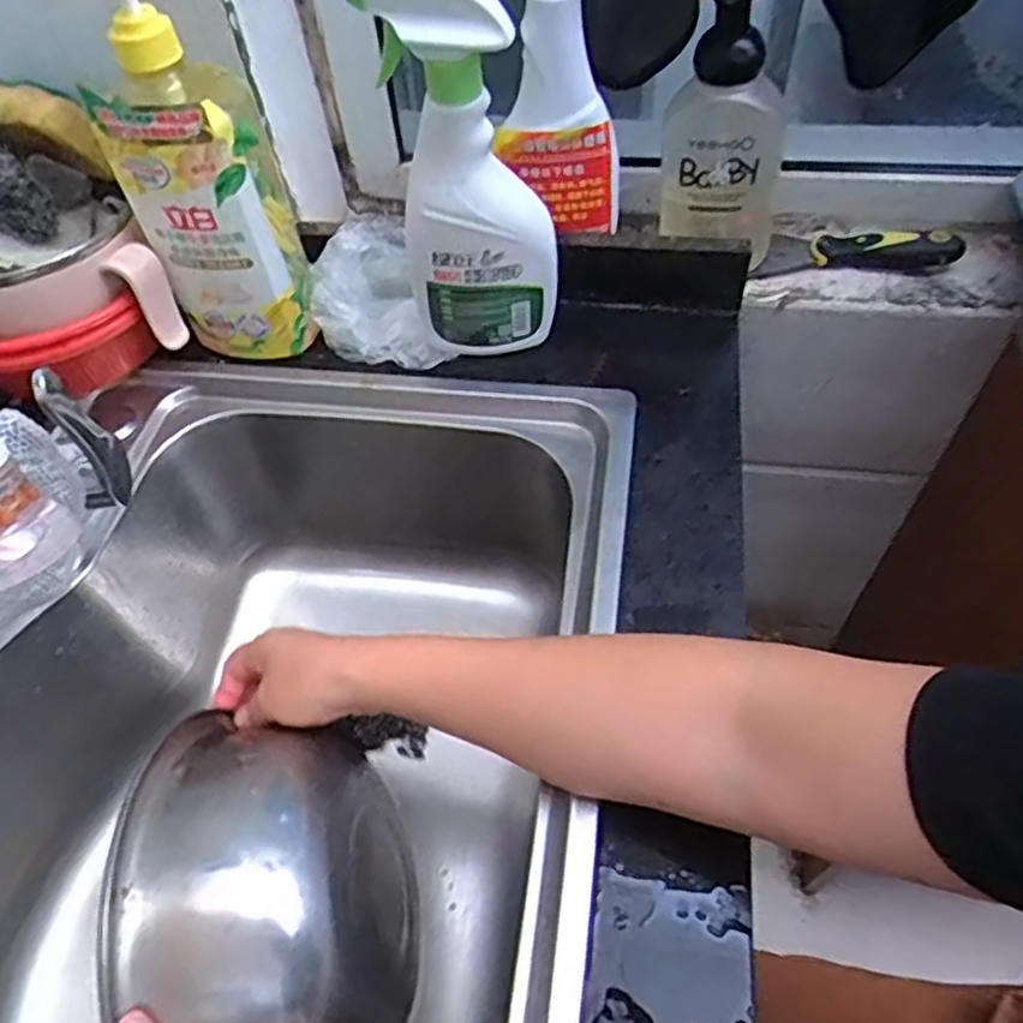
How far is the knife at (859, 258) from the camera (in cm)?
62.0
